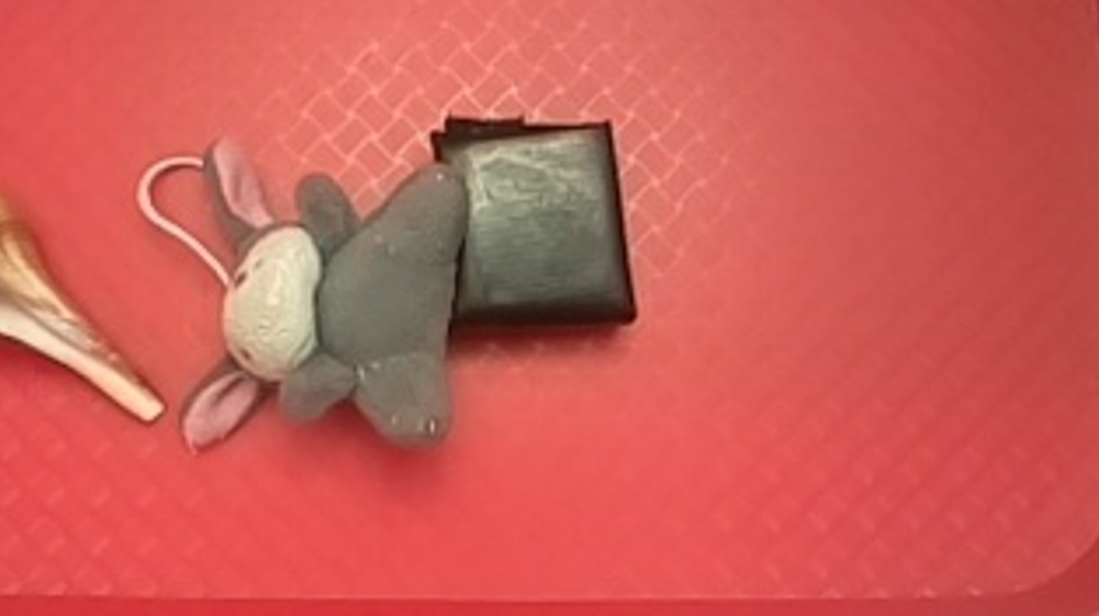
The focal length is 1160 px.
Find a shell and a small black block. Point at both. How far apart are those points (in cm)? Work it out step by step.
Shell: pixel (1, 278), depth: about 27.5 cm
Small black block: pixel (537, 222), depth: about 27.0 cm
Gap in the image plane: about 12.8 cm
Depth gap = 27.5 - 27.0 = 0.5 cm
Total distance = sqrt(gap in the image plane^2 + depth gap^2) = sqrt(12.8^2 + 0.5^2) = 12.8 cm
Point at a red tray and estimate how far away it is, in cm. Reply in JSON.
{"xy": [803, 5], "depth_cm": 30.0}
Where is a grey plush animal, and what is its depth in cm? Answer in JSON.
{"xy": [337, 306], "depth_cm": 25.3}
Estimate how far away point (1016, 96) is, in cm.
29.7
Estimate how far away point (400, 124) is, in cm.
29.9
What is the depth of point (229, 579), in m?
0.291
